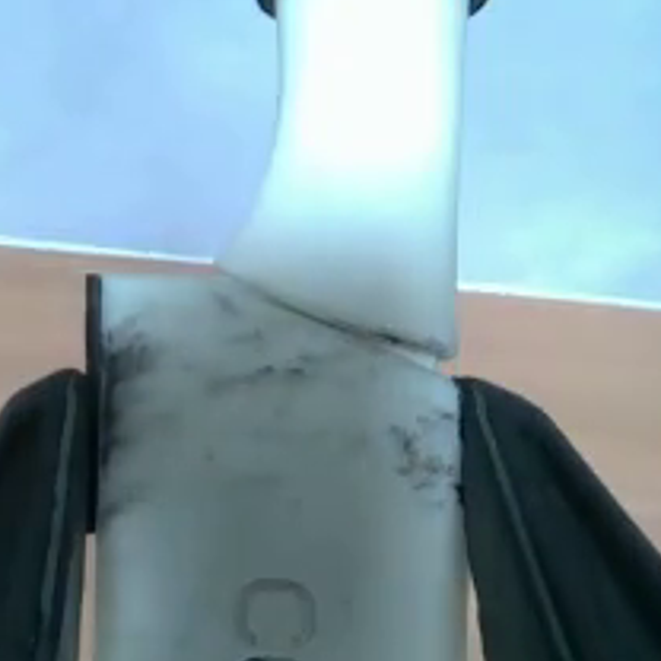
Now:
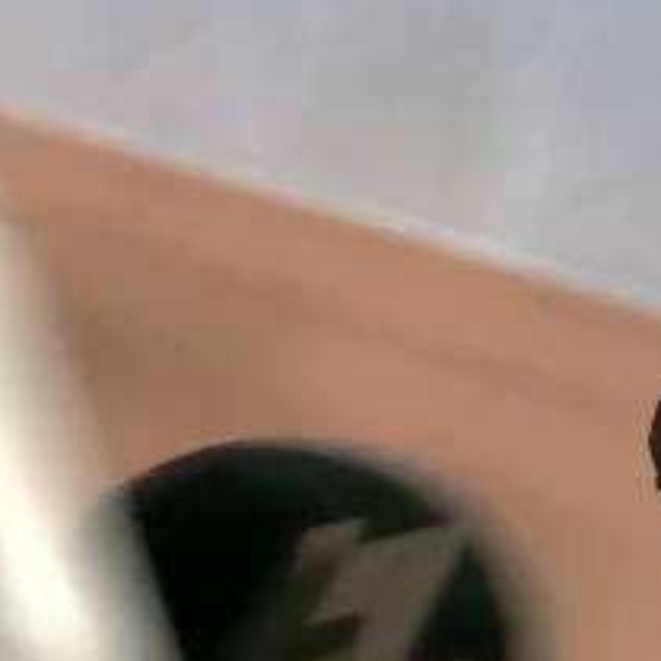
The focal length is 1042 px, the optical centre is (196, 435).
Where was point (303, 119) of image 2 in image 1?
out of view
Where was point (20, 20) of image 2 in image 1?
out of view
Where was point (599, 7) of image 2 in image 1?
out of view
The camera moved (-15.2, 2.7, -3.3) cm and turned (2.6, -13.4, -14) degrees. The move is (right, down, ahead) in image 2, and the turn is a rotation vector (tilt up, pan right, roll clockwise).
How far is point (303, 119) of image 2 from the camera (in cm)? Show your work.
Match in image 1: out of view, so can't triangulate
Depth ≈ 74.2 cm
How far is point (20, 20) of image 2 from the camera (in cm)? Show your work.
Match in image 1: out of view, so can't triangulate
Depth ≈ 83.0 cm
